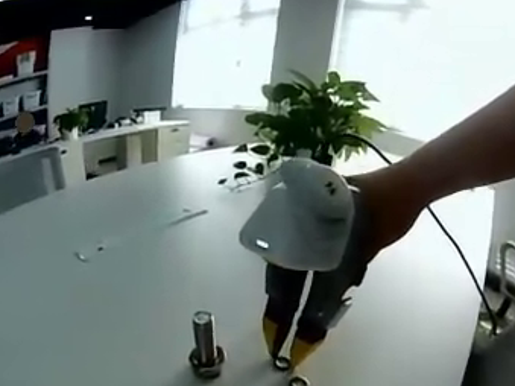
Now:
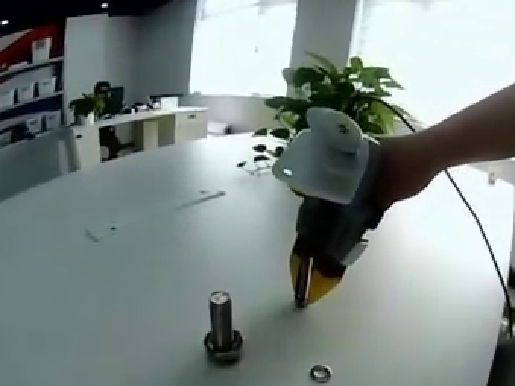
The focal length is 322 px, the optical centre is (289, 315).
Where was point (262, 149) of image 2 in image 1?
[242, 166]
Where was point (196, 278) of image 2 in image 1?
[180, 296]
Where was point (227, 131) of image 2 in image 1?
[209, 144]
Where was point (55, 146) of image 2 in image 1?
[40, 164]
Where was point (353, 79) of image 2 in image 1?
[330, 93]
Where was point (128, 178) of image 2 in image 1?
[113, 197]
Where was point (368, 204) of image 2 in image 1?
moved
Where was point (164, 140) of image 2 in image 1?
[148, 155]
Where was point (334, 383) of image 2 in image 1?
out of view
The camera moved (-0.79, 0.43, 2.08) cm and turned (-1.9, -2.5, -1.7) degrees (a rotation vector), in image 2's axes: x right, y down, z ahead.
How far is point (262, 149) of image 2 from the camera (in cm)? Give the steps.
Same point in image 1: (242, 166)
Lens distortion: too large to triangulate
Estimated depth: about 75.3 cm
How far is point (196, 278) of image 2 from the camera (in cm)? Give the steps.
Same point in image 1: (180, 296)
Lens distortion: small
Corrected for the turn = (180, 296) rotated by (1.9, 2.5, 1.7) degrees = (196, 283)
Shift in y = 283 - 278 = 5 px, too small to triangulate
Estimated depth: about 38.3 cm
